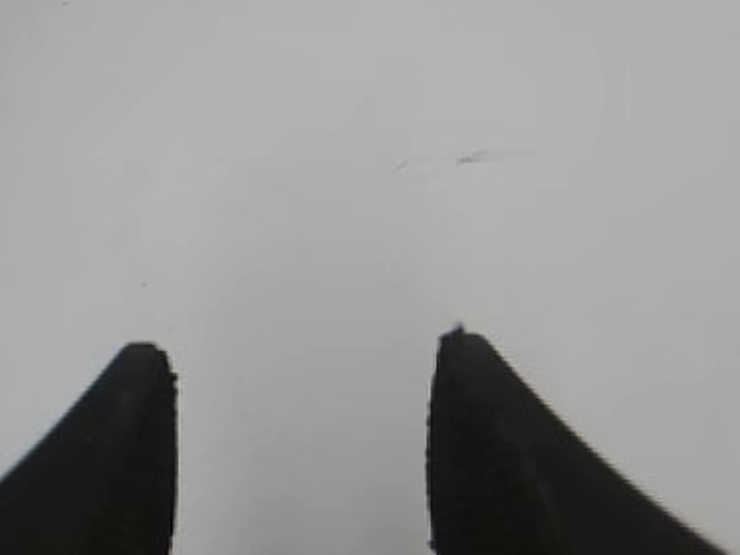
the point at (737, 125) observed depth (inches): 16.8
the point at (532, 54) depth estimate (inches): 17.1
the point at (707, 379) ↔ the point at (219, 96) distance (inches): 8.7
